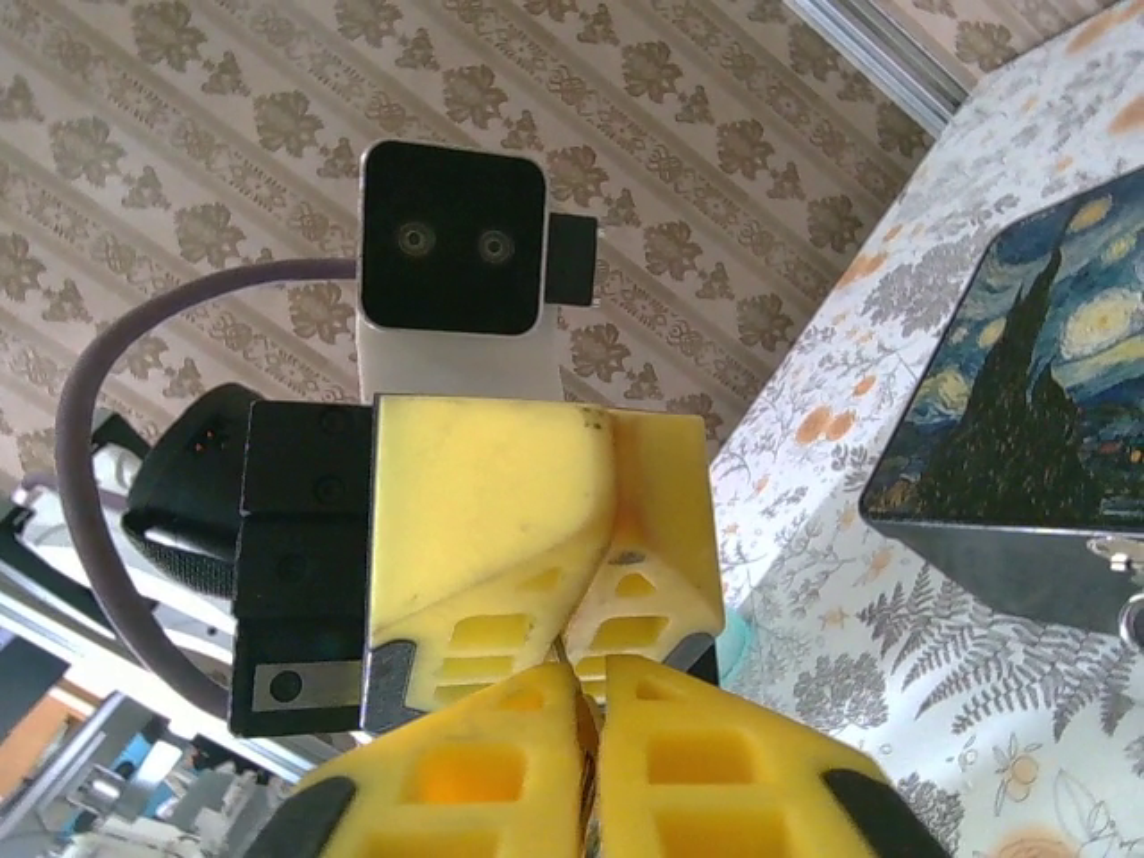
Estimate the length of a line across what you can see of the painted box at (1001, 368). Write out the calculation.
Actual size ≈ 18.4 cm
Opposite edges: (1001, 233), (1001, 610)
Size in pixels = 610 − 233 = 377 px
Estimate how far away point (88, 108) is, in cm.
69.5
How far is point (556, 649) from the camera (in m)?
0.096
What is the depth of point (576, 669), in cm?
8.5
